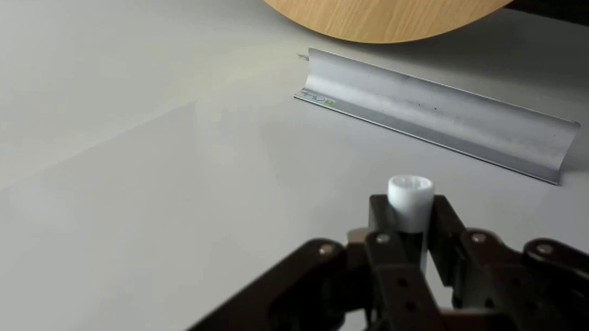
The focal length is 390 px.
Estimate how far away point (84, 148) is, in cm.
39.1
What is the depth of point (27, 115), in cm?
43.0
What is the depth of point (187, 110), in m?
0.438
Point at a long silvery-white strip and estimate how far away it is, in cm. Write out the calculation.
Pixel: (439, 113)
Opposite edges: (308, 74), (566, 154)
Apparent size = √((566 − 308)² + (154 − 74)²) = 270 px
Real size ≈ 30.6 cm
Distance = focal length × real size / apparent size = 390 × 30.6 / 270 = 44.2 cm
